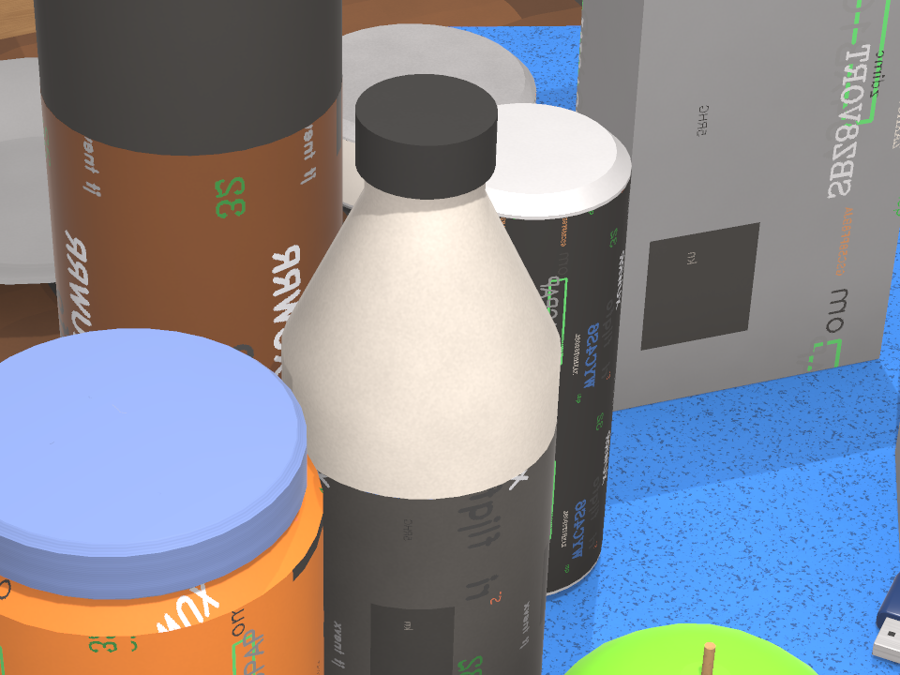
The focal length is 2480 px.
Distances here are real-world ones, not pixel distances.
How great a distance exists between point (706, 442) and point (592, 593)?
80 mm

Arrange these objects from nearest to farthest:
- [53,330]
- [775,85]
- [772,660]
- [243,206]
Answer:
[772,660], [243,206], [775,85], [53,330]

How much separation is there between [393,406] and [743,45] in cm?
22.0

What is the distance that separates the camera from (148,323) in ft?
2.052

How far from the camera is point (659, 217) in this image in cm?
72.7

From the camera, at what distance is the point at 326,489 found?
0.549m

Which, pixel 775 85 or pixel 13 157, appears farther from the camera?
pixel 13 157

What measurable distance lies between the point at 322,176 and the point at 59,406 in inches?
4.81

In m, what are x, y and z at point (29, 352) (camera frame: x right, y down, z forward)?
(-0.092, 0.003, 0.542)

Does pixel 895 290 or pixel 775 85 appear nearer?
pixel 775 85

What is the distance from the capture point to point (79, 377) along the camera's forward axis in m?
0.535

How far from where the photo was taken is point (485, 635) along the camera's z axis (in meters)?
0.570

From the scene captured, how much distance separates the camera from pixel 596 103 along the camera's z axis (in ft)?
2.396

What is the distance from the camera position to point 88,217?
616 millimetres

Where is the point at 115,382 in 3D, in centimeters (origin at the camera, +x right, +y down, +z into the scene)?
(-7.2, 1.0, 53.4)

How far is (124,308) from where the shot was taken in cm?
62.6

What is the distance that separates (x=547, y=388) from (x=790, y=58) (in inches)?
8.02
